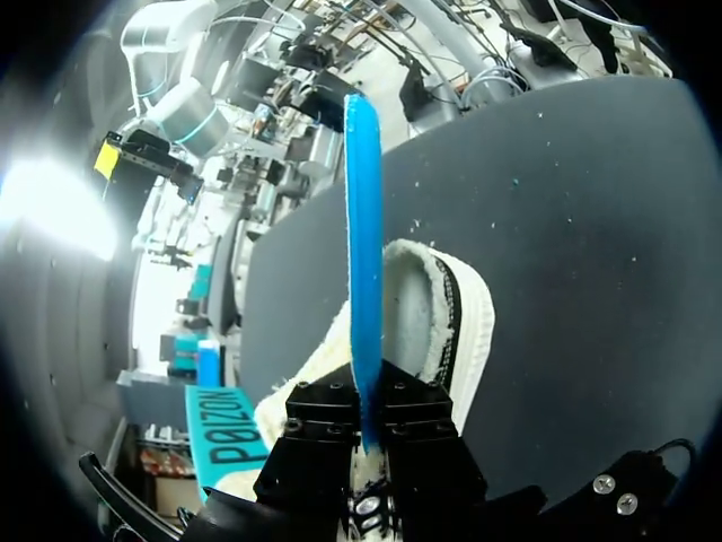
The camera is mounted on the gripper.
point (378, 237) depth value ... 7.2 centimetres
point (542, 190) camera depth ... 11.3 centimetres
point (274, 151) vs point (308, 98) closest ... point (308, 98)
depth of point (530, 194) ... 12.0 centimetres
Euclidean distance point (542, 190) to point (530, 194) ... 0.9 centimetres
